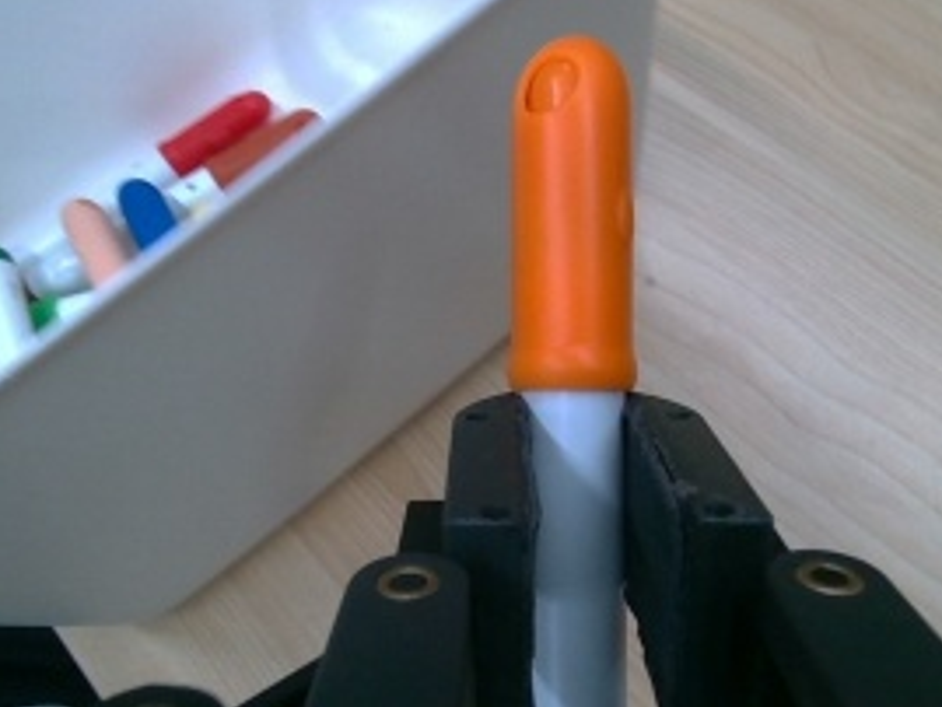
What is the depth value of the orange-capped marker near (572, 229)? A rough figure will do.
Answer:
9cm
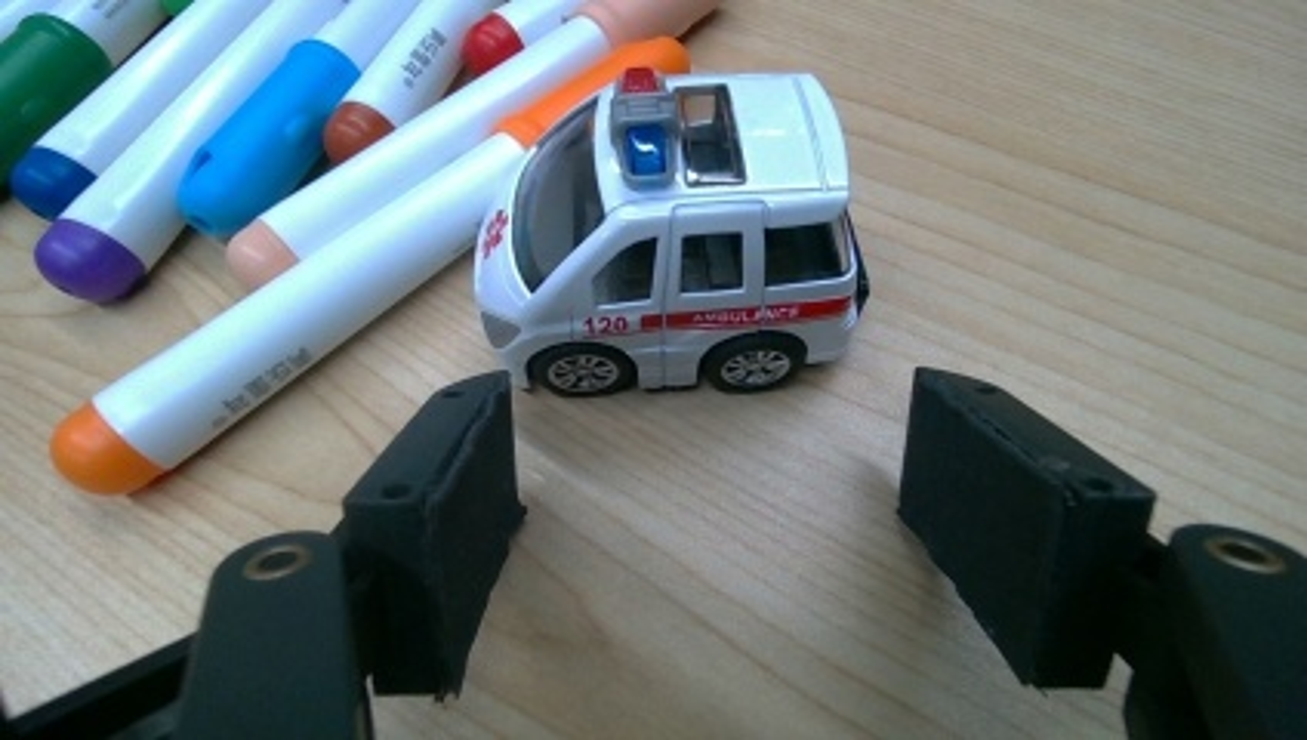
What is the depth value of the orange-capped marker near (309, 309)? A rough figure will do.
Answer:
12cm
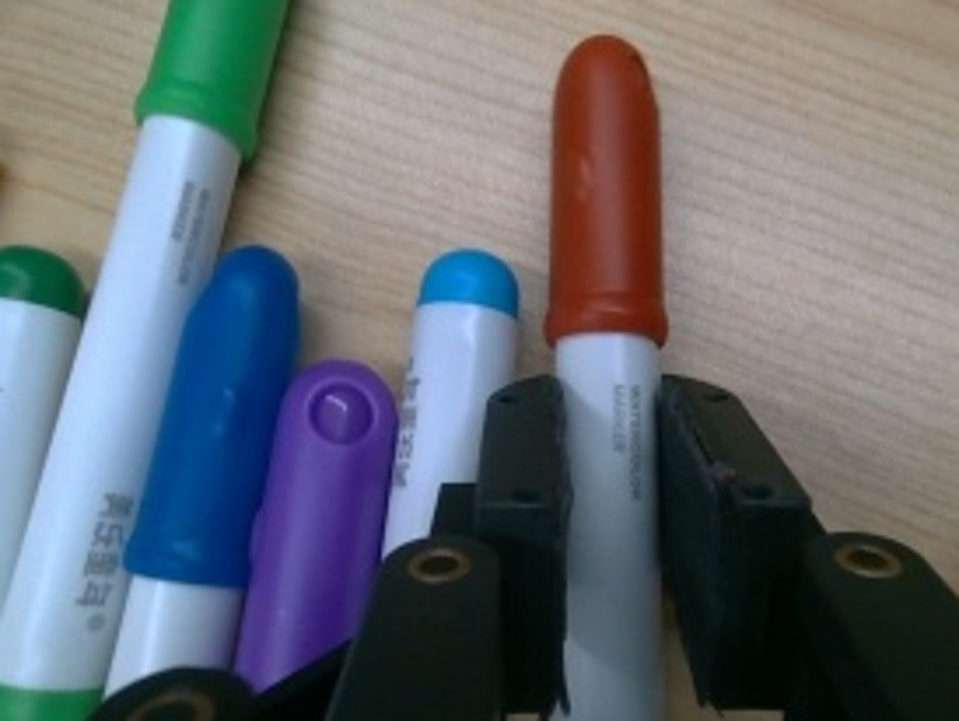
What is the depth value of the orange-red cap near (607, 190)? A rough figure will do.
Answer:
9cm
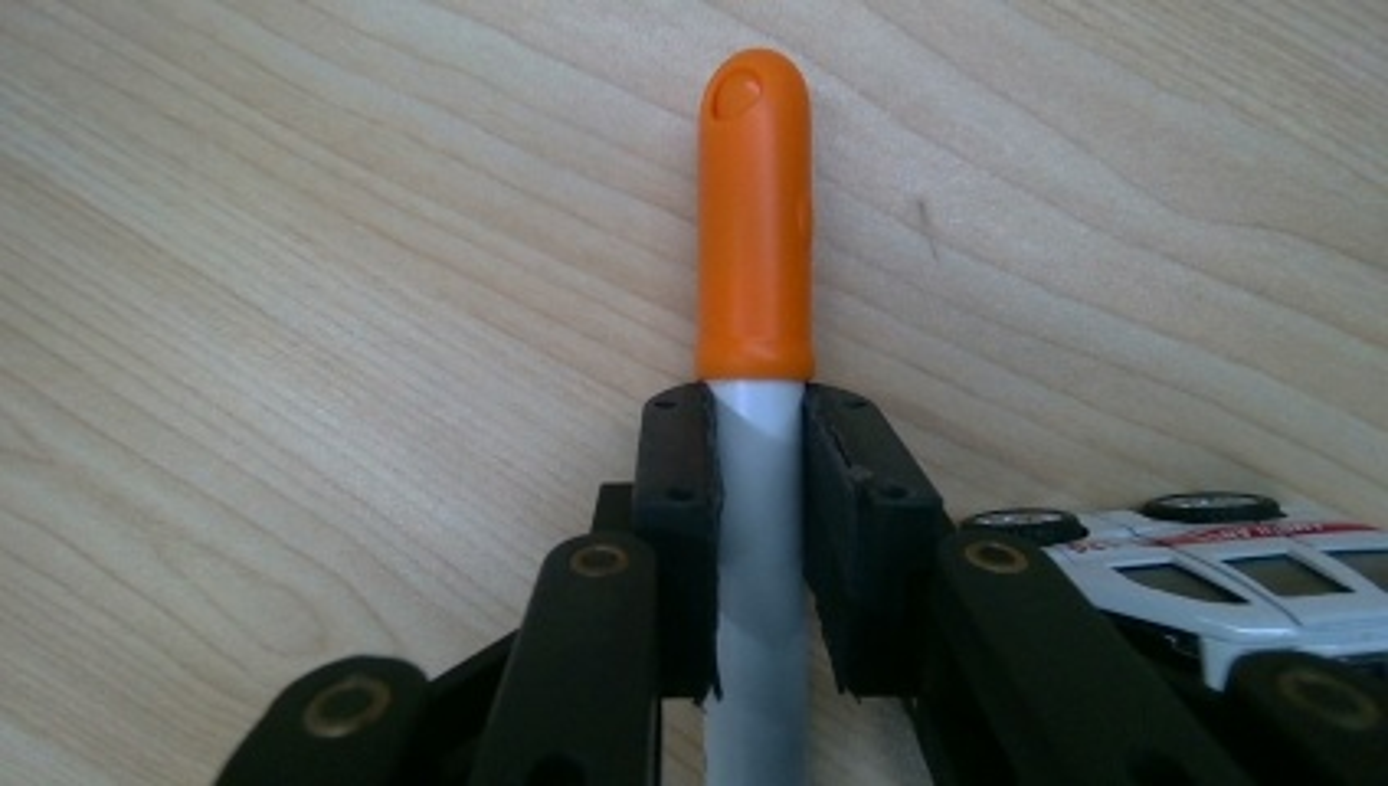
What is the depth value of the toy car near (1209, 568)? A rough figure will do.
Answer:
7cm
